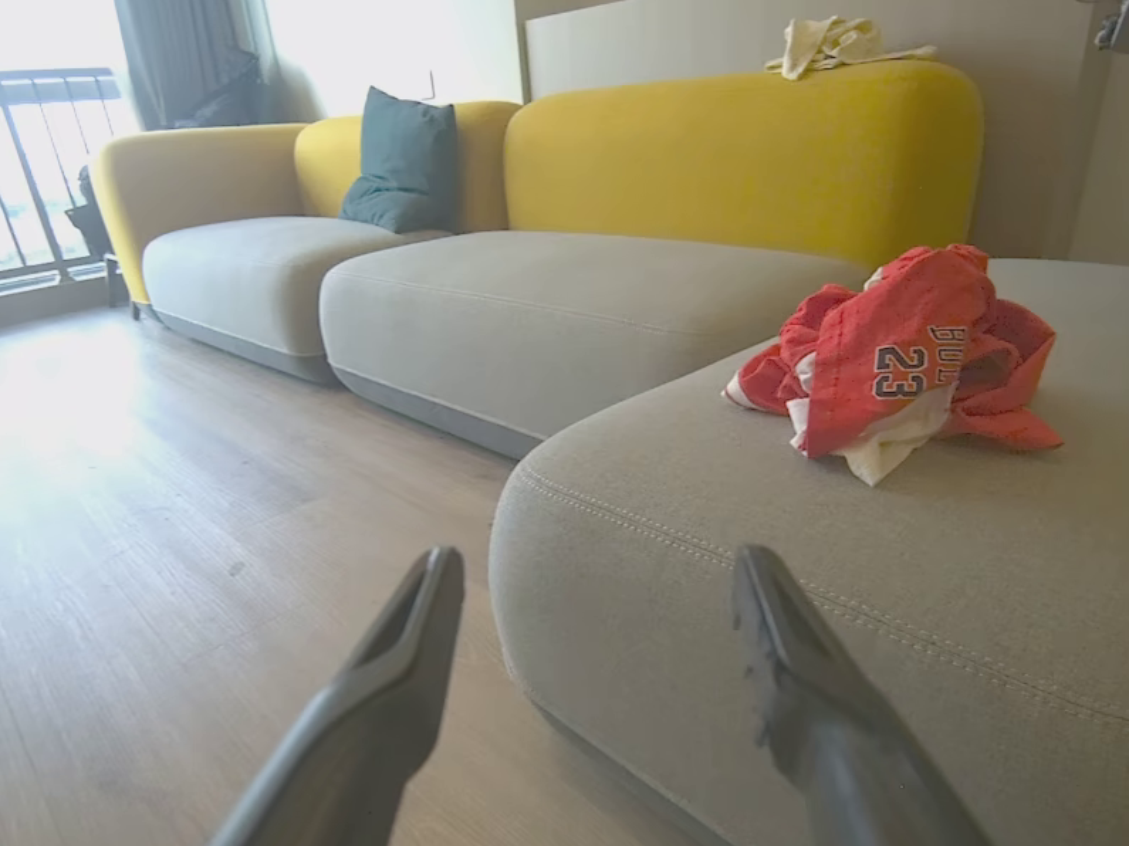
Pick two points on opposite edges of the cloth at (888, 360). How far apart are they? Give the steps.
Physical size ≈ 12.4 cm
Edges: (871, 277), (908, 454)
Size in pixels = √((908 − 871)² + (454 − 277)²) = 181 px
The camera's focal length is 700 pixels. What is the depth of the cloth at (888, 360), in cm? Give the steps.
Distance = focal length × physical size ÷ size in pixels = 700 × 12.4 ÷ 181 = 48.0 cm
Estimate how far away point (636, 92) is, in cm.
153.2
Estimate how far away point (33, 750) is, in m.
0.78
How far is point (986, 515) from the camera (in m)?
0.42
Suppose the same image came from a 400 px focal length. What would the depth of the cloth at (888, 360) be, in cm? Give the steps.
Distance = focal length × physical size ÷ size in pixels = 400 × 12.4 ÷ 181 = 27.4 cm
